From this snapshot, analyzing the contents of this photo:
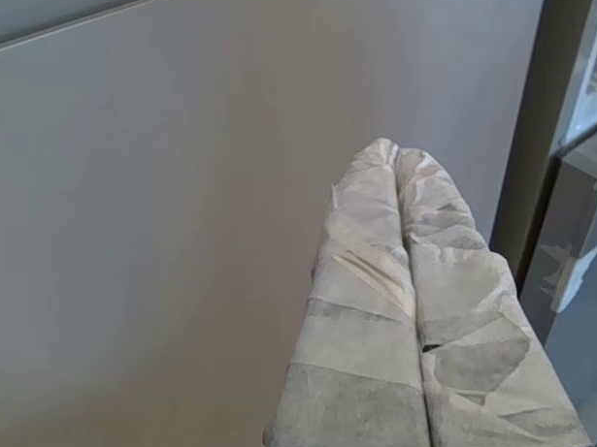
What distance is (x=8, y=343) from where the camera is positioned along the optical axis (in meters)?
0.366

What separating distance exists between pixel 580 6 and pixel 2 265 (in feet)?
1.578

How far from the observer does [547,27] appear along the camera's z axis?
553 mm

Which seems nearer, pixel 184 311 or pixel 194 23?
pixel 194 23

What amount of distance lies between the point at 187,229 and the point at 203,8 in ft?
0.461

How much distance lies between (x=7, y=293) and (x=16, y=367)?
2.34 inches

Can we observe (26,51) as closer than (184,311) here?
Yes

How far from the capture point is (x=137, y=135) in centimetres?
33.7

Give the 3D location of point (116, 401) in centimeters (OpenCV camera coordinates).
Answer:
(-12.6, 12.4, 45.8)

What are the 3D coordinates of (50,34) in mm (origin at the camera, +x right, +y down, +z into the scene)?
(-106, -82, 279)

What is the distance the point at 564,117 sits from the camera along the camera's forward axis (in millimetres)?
610

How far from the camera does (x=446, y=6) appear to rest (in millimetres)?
436

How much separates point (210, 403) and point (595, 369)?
2.916ft

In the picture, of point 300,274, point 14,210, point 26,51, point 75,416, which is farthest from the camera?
point 300,274

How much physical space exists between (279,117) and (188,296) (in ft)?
0.450

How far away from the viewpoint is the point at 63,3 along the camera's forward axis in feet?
0.925

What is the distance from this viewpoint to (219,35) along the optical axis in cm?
33.3

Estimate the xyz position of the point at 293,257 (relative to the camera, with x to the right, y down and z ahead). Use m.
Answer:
(-0.002, 0.025, 0.491)

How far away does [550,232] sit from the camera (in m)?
0.693

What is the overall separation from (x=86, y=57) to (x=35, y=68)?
23 mm

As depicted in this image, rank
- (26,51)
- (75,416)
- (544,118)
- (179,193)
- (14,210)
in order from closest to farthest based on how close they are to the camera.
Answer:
(26,51)
(14,210)
(179,193)
(75,416)
(544,118)

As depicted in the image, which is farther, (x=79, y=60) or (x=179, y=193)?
(x=179, y=193)

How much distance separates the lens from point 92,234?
0.357 meters
